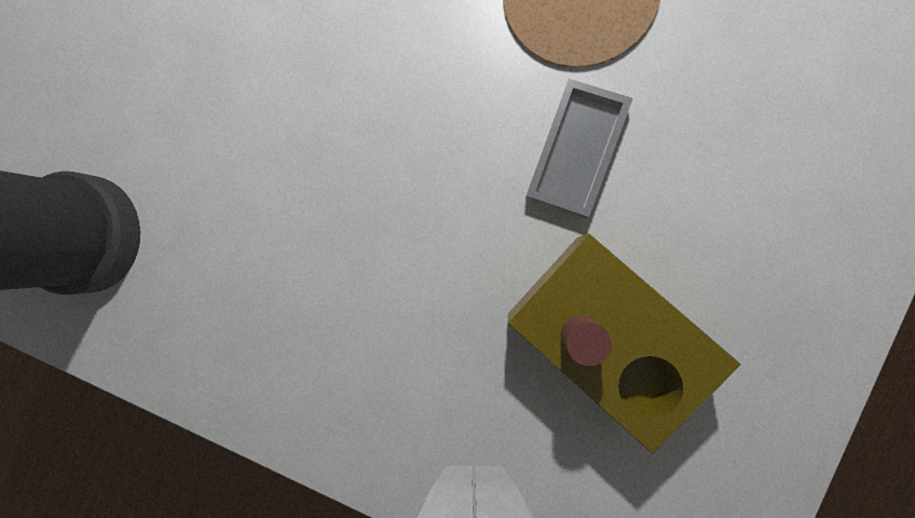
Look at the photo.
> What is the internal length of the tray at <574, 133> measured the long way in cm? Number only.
6.9
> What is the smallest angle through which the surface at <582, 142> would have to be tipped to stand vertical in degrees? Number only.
90
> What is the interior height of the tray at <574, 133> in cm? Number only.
0.8
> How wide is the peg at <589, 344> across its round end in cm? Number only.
2.2
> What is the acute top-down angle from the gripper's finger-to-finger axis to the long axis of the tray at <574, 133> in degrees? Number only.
69
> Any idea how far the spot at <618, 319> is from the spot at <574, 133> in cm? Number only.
12.4
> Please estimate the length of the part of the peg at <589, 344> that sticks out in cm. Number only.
2.7
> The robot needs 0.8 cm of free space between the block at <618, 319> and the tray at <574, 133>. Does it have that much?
Yes
